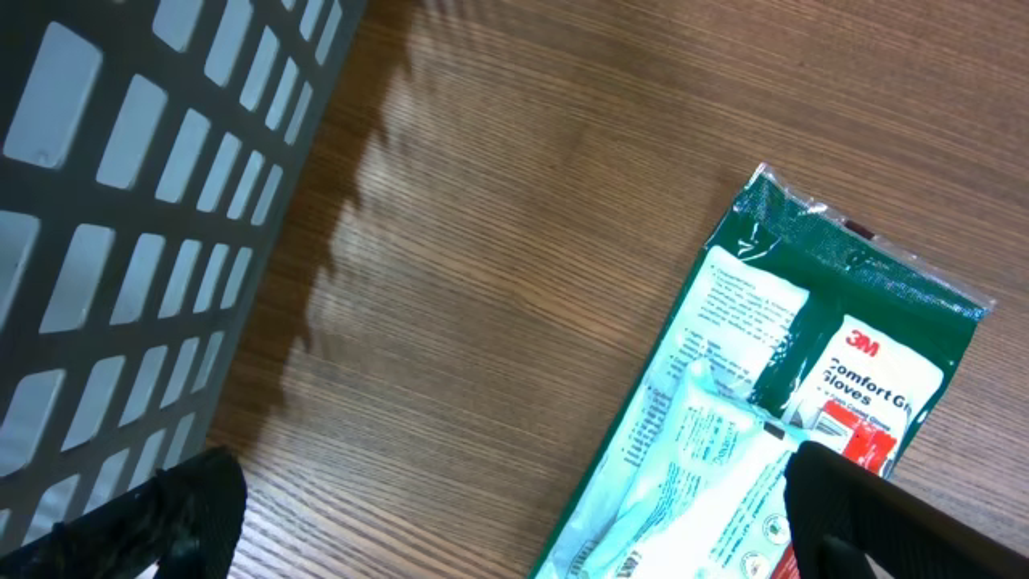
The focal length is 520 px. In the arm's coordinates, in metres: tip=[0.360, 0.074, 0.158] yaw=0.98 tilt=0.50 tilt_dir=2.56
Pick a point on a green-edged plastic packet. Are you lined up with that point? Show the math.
Green-edged plastic packet: pixel (820, 327)
Going straight down, the gripper lands at: (515, 371)
Error right in the image ≈ 0.149 m
Error up in the image ≈ 0.024 m
Image right, in the arm's axes = (cos(yaw), sin(yaw)) = (cos(0.98), sin(0.98)) = (0.557, 0.830)
Image up, in the arm's axes = (-sin(yaw), cos(yaw)) = (-0.830, 0.557)
Move = error right · image right + error up · image up = 0.149 · (0.557, 0.830) + 0.024 · (-0.830, 0.557) = (0.063, 0.137) m
New position = tip + move = (0.360, 0.074) + (0.063, 0.137) = (0.423, 0.211) m
Distance to move = √(0.063² + 0.137²) = 0.151 m
Lined up (within 0.02 m)? 0.151 ≥ 0.02, so no
